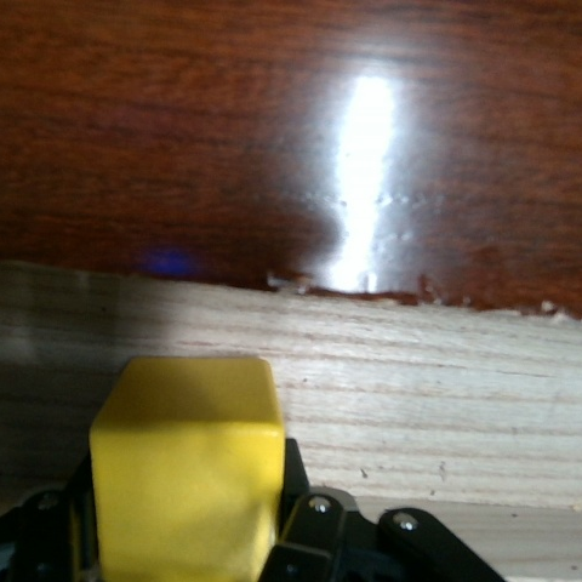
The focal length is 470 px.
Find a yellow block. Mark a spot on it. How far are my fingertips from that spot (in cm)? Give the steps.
Where the fingertips would meet: at (200, 463), depth ≈ 16.4 cm
Yellow block: at (188, 431), depth ≈ 11.5 cm
Forward = object depth − fingertip depth = 11.5 − 16.4 = -4.9 cm
Right of the fingertips ≈ 0.0 cm
Down from the fingertips ≈ -2.6 cm
Total distance = √(forward² + right² + down²) = √((-4.9)² + 0.0² + (-2.6)²) = 5.5 cm
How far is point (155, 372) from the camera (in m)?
0.149
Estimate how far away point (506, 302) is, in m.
0.079
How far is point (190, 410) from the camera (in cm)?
12.2
